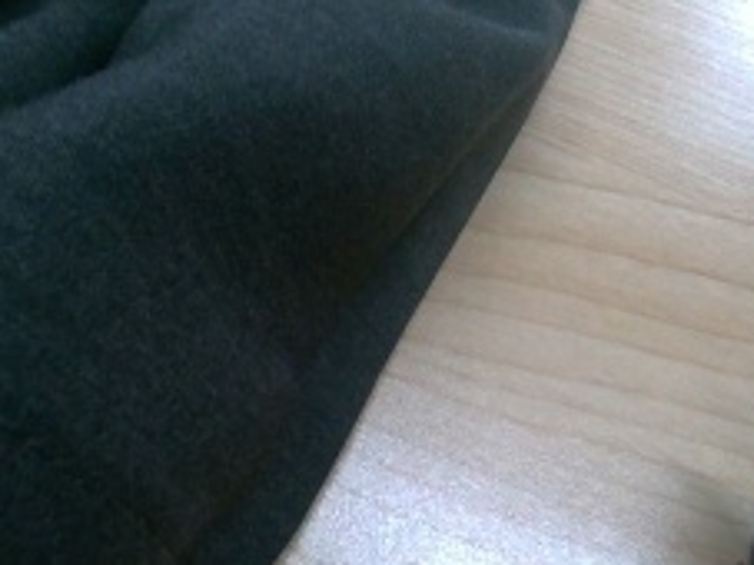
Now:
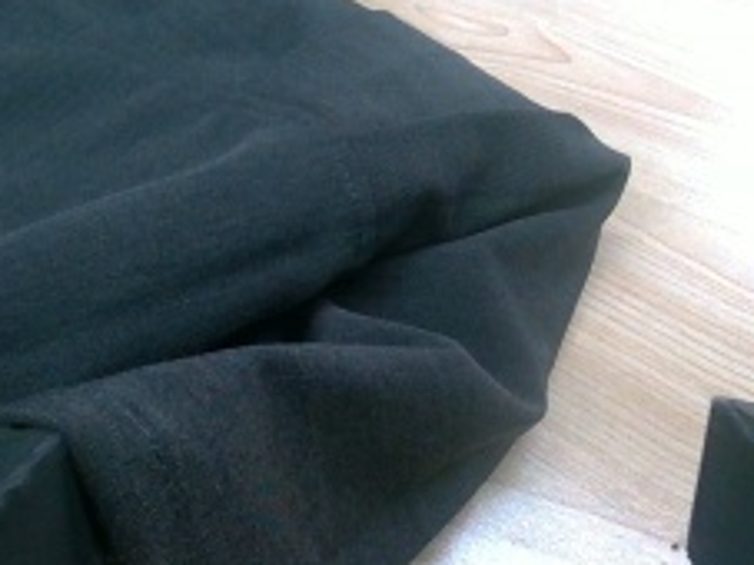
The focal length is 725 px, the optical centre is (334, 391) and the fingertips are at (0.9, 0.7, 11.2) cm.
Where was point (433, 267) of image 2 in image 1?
out of view
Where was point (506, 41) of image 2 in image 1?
out of view
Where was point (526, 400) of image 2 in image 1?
[528, 29]
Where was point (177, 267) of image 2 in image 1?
out of view
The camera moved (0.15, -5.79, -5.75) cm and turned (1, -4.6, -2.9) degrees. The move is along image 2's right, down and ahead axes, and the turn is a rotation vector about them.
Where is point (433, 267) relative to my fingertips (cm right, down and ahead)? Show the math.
Match in image 1: out of view, so can't triangulate
Depth ≈ 17.6 cm
Right of the camera = (x − centre x) × depth / focal length = (433 − 334) × 17.6 / 725 = 2.4 cm
Down from the camera = (y − centre y) × depth / focal length = (267 − 391) × 17.6 / 725 = -3.0 cm
From the fingertips = (right, down, depth) − fingertips = (2.4, -3.0, 17.6) − (0.9, 0.7, 11.2) = (1.5, -3.7, 6.4) cm
Between the fingers? no
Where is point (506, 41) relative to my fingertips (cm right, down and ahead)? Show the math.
Match in image 1: out of view, so can't triangulate
Depth ≈ 26.0 cm
Right of the camera = (x − centre x) × depth / focal length = (506 − 334) × 26.0 / 725 = 6.2 cm
Down from the camera = (y − centre y) × depth / focal length = (41 − 391) × 26.0 / 725 = -12.6 cm
From the fingertips = (right, down, depth) − fingertips = (6.2, -12.6, 26.0) − (0.9, 0.7, 11.2) = (5.3, -13.3, 14.8) cm
Between the fingers? no
